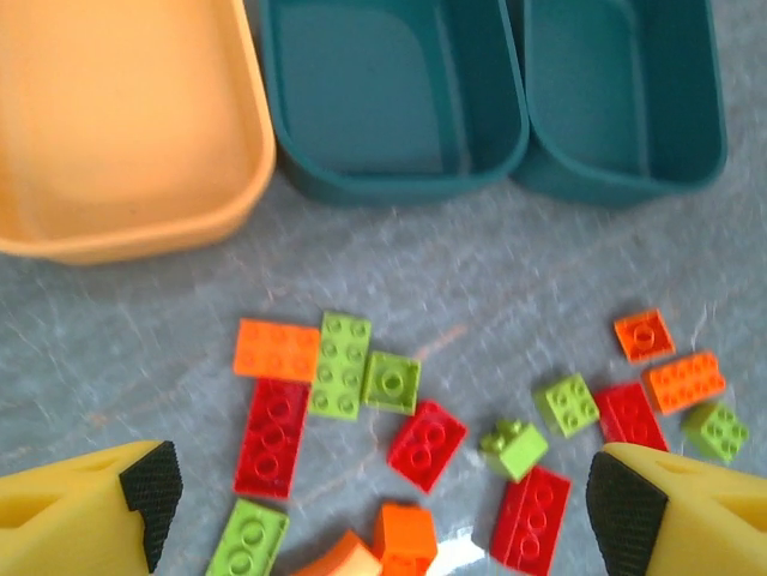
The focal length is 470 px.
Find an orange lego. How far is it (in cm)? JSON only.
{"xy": [272, 351], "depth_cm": 28.2}
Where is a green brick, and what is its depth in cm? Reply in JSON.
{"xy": [248, 546], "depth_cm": 26.3}
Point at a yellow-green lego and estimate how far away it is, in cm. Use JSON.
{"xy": [566, 405], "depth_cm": 31.7}
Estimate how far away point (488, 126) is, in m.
0.339
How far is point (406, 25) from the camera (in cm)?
37.5
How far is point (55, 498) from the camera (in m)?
0.068
